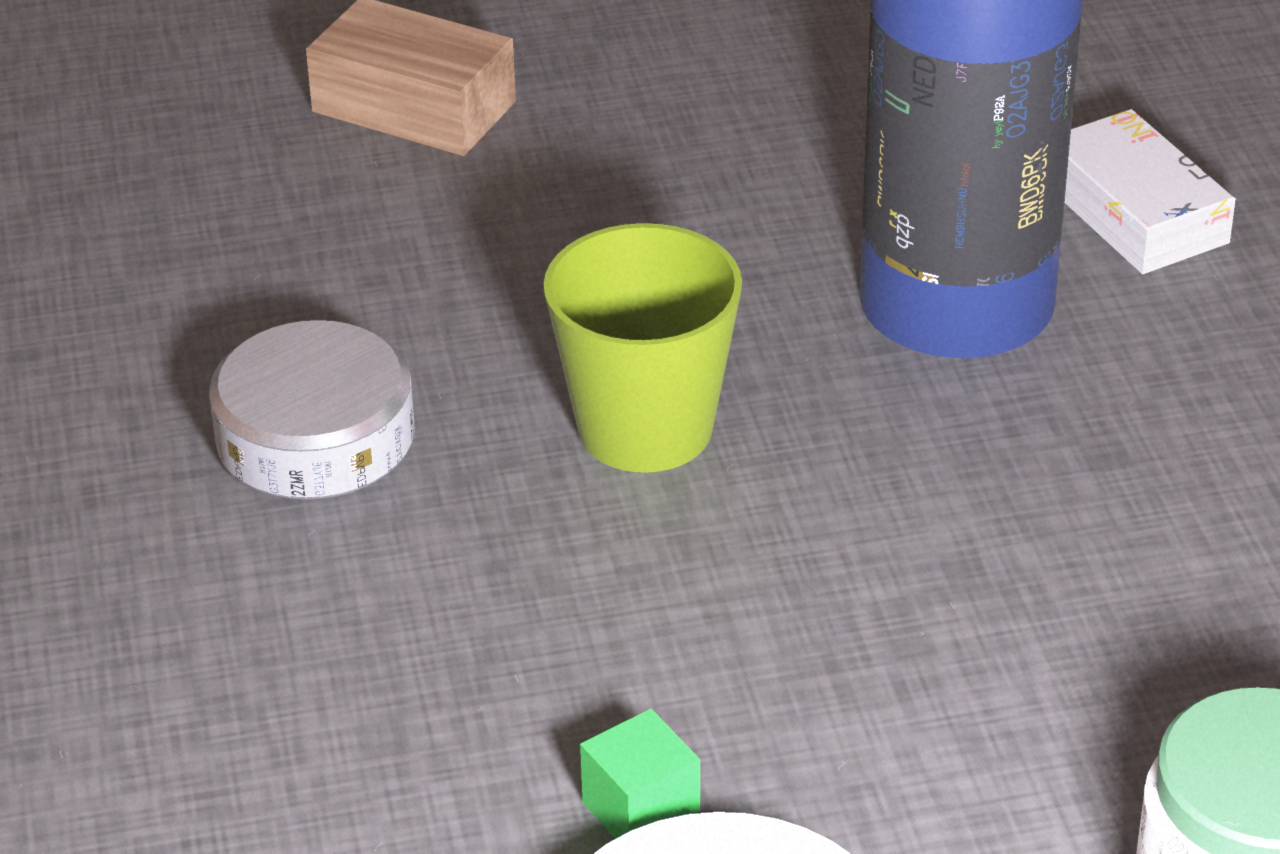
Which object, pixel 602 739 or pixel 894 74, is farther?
pixel 894 74

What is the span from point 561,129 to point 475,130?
0.141 ft

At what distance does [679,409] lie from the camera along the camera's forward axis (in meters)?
1.312

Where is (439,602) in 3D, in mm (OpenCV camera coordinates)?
(-81, 71, 1279)

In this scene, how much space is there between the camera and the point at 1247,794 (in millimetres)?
1046

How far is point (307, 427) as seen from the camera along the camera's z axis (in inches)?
51.55

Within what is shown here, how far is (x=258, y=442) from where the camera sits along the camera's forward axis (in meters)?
1.308

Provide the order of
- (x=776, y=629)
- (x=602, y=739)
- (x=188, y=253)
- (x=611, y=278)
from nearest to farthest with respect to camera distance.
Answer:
1. (x=602, y=739)
2. (x=776, y=629)
3. (x=611, y=278)
4. (x=188, y=253)

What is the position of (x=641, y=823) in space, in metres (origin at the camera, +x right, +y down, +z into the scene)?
(0.001, 0.146, 1.167)

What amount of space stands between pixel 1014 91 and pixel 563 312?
0.684 ft

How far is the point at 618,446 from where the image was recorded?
4.358ft

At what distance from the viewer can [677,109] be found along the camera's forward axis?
1542mm

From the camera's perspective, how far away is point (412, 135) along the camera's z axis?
1.523 m

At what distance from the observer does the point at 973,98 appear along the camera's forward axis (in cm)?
130.4

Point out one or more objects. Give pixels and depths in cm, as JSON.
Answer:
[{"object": "cube", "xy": [639, 775], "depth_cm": 116.1}, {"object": "box", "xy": [1144, 193], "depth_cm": 143.9}]

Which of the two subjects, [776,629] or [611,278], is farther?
[611,278]

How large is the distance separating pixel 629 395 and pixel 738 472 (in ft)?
0.218

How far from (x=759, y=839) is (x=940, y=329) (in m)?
0.323
